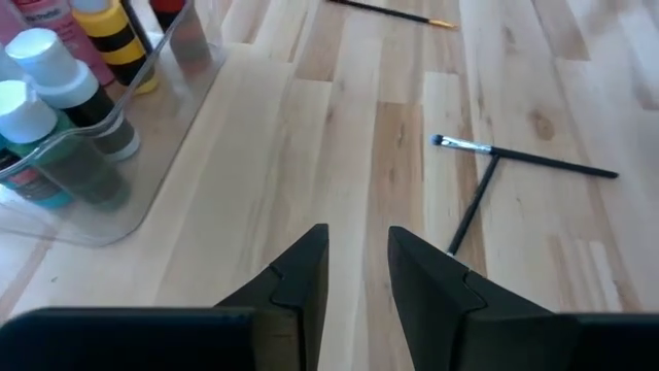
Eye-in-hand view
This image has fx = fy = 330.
The image puts point <546, 99> at a depth of 12.5 in.
Between point <250, 90> and point <511, 297>, the greater distance from the camera belongs to point <250, 90>.
Point <555, 40> sits 14.3 in from the camera.
From the viewpoint of this photo, point <464, 86> is 12.8 in away.
The depth of point <22, 34> is 7.7 in.
The estimated depth of point <108, 29> from the camera is 9.9 in.
